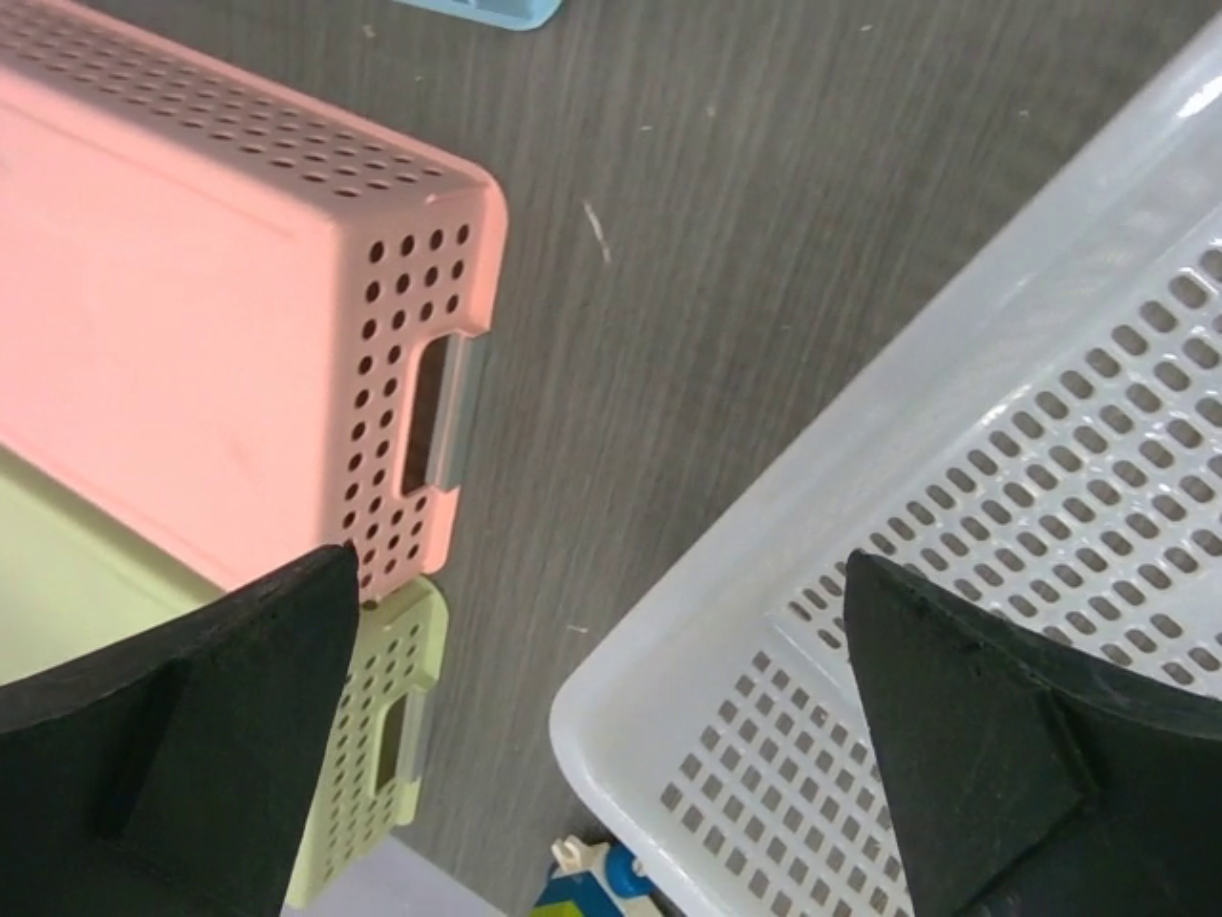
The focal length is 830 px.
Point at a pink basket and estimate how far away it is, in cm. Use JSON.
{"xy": [199, 258], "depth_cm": 29.5}
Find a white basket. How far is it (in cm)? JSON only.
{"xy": [1121, 447], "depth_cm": 25.4}
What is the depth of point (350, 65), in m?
0.332
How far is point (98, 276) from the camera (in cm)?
32.4
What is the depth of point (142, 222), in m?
0.301
